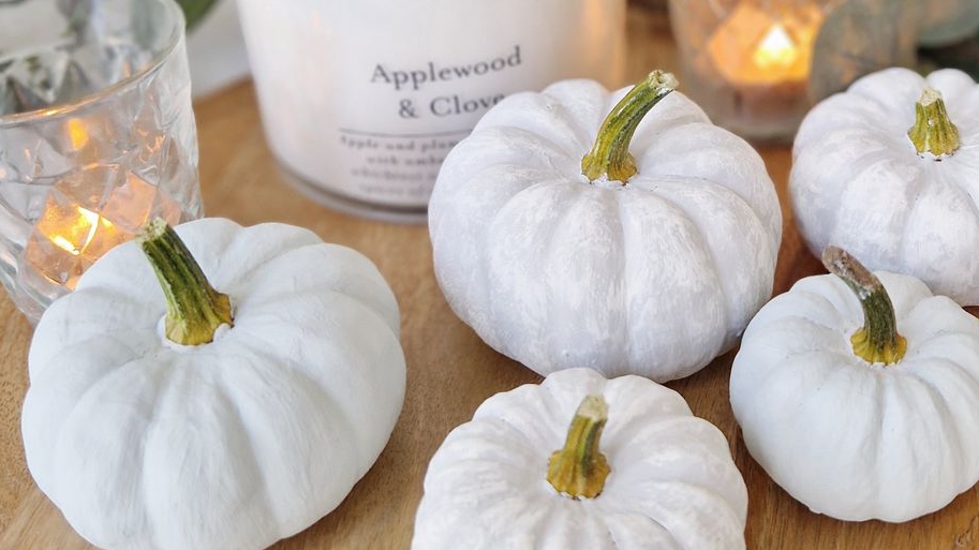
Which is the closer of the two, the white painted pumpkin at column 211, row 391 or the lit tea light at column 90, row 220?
white painted pumpkin
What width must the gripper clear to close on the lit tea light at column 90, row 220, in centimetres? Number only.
3.6
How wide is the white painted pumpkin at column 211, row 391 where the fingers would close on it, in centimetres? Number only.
8.3
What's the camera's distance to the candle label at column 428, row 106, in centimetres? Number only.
50.5
